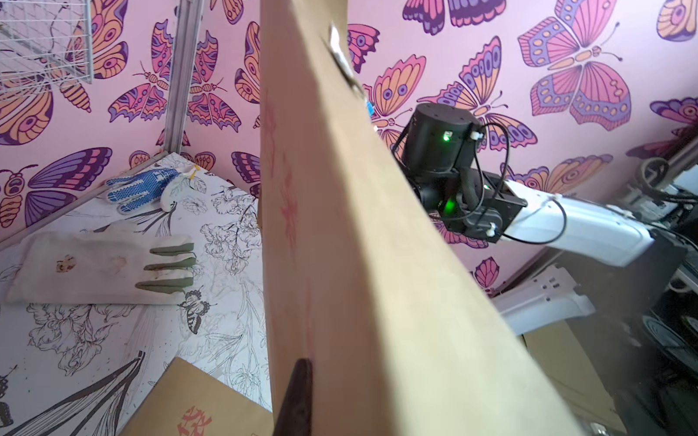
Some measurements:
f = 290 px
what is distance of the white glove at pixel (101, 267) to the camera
463 mm
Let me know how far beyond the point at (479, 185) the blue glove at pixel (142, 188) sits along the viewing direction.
246 mm
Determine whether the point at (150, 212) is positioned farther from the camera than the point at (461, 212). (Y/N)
Y
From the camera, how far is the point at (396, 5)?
587 mm
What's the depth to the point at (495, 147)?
697 mm
